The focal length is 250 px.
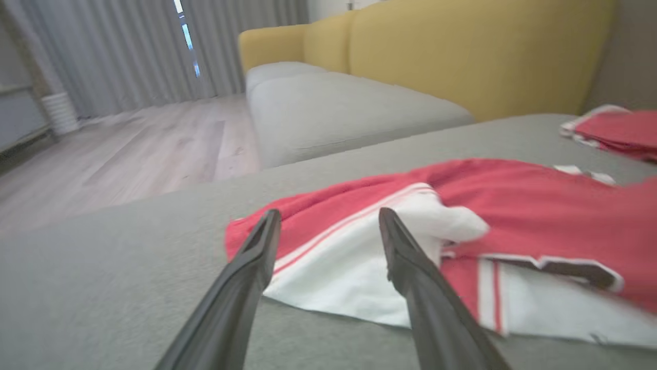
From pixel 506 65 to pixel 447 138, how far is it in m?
0.40

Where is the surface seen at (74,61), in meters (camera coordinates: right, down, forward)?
(-2.816, -1.487, 2.596)

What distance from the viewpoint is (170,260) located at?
8.35 inches

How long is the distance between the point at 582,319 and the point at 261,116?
0.89 meters

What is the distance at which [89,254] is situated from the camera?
0.23 metres

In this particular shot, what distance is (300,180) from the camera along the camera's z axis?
0.32 m

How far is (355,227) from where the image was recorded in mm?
174

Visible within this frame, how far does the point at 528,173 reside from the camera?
0.22 m

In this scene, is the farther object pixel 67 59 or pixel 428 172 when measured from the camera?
pixel 67 59

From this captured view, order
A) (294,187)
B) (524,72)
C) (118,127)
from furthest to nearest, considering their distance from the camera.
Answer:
1. (118,127)
2. (524,72)
3. (294,187)

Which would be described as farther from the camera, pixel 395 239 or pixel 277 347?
pixel 277 347

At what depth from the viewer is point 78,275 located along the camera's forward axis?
209 mm

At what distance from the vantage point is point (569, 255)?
0.501 ft

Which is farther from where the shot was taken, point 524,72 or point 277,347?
point 524,72

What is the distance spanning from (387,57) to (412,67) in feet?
0.67

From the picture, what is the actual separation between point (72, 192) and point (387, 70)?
5.456 ft

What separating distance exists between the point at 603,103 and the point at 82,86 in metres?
4.25

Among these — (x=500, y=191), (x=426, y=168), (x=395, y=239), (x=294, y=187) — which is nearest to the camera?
(x=395, y=239)

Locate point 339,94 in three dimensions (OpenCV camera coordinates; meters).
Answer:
(0.033, -0.321, 0.794)

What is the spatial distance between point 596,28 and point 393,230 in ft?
2.92

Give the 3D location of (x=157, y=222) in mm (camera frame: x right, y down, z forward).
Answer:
(-188, 30, 270)

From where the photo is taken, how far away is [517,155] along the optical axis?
315 millimetres

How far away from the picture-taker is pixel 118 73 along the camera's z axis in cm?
278.2
